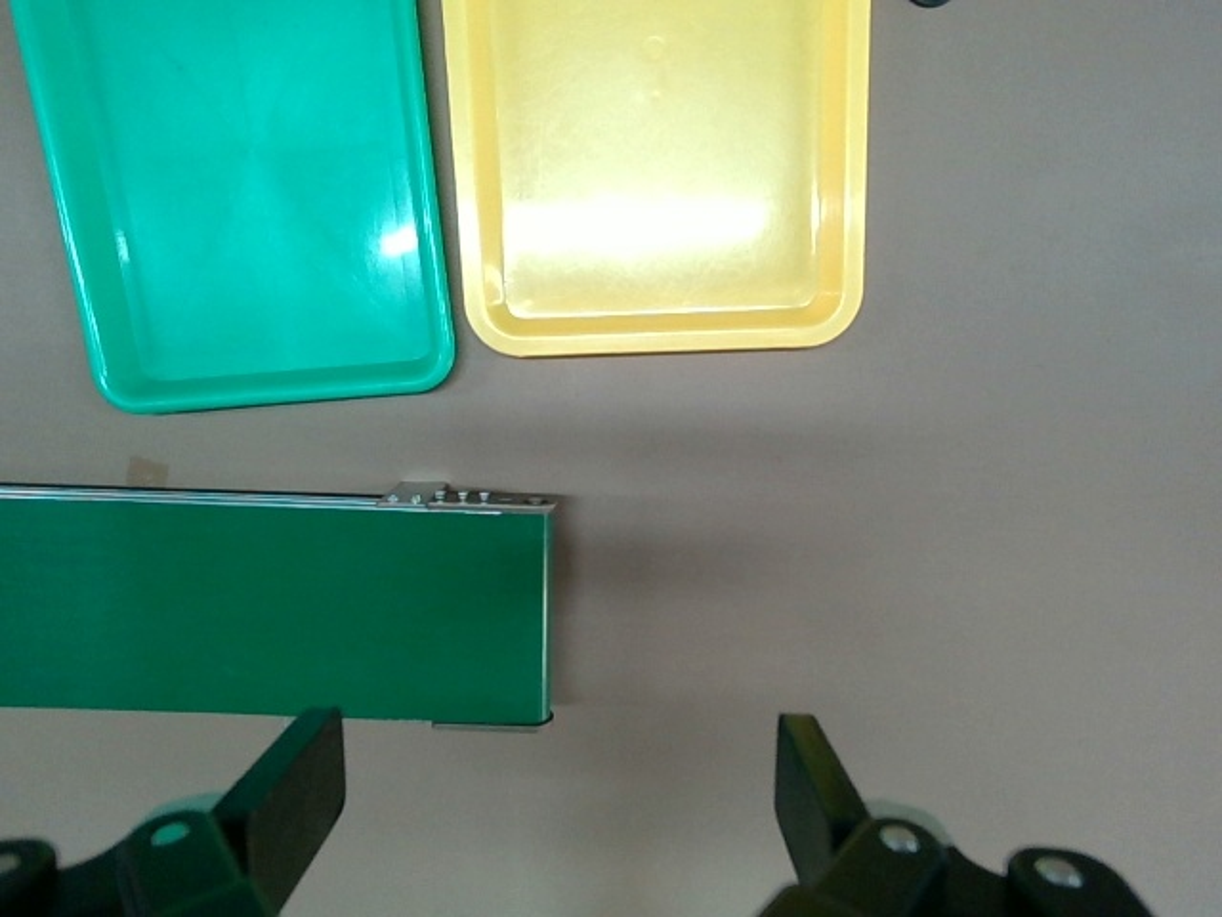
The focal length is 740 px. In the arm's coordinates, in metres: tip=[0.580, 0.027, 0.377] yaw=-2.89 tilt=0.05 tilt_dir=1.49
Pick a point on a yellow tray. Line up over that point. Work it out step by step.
Yellow tray: at (661, 170)
Where the gripper would land: (604, 459)
Error right in the image ≈ 0.042 m
Error up in the image ≈ 0.199 m
Image right, in the arm's axes = (cos(yaw), sin(yaw)) = (cos(-2.89), sin(-2.89)) = (-0.969, -0.249)
Image up, in the arm's axes = (-sin(yaw), cos(yaw)) = (0.249, -0.969)
Move = error right × image right + error up × image up = 0.042 × (-0.969, -0.249) + 0.199 × (0.249, -0.969) = (0.009, -0.203) m
New position = tip + move = (0.580, 0.027) + (0.009, -0.203) = (0.589, -0.176) m
Distance to move = √(0.009² + (-0.203)²) = 0.203 m
Lined up already (within 0.02 m)? 0.203 ≥ 0.02, so no
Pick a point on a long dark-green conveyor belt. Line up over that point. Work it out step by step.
Long dark-green conveyor belt: at (270, 604)
Where the gripper would land: (604, 459)
Error right in the image ≈ -0.221 m
Error up in the image ≈ -0.084 m
Image right, in the arm's axes = (cos(yaw), sin(yaw)) = (cos(-2.89), sin(-2.89)) = (-0.969, -0.249)
Image up, in the arm's axes = (-sin(yaw), cos(yaw)) = (0.249, -0.969)
Move = error right × image right + error up × image up = -0.221 × (-0.969, -0.249) + (-0.084) × (0.249, -0.969) = (0.193, 0.136) m
New position = tip + move = (0.580, 0.027) + (0.193, 0.136) = (0.773, 0.163) m
Distance to move = √(0.193² + 0.136²) = 0.236 m
Lined up already (within 0.02 m)? 0.236 ≥ 0.02, so no
